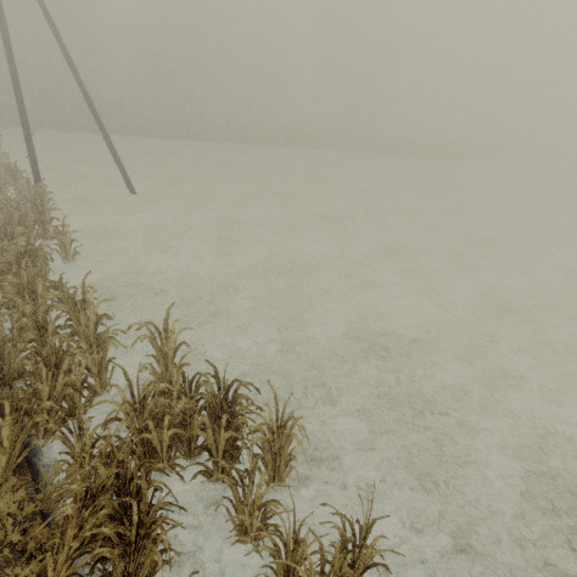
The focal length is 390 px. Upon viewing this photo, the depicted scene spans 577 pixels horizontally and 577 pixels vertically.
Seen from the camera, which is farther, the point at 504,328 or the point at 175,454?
the point at 504,328

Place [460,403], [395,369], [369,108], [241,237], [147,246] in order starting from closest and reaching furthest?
[460,403]
[395,369]
[147,246]
[241,237]
[369,108]

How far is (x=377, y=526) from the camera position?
532 cm

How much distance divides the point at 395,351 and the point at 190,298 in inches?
235

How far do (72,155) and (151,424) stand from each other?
3297 centimetres

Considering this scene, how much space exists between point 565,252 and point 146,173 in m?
26.1

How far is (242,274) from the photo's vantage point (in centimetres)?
1343

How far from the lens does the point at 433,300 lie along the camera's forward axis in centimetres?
1255

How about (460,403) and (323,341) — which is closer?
(460,403)

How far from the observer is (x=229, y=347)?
9.36 m

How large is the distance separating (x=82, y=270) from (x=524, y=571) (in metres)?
13.2

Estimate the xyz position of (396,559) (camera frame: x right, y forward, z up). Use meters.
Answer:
(1.45, 4.90, -3.66)

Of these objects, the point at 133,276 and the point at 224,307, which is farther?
the point at 133,276

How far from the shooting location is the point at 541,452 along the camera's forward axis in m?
6.69

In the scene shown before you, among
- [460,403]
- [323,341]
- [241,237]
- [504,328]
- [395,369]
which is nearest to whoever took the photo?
[460,403]

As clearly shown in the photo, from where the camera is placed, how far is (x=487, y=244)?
18.7 meters

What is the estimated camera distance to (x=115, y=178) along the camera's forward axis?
2618 centimetres

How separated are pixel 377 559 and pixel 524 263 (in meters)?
15.6

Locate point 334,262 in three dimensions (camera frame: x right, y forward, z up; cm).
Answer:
(182, 1509, 98)
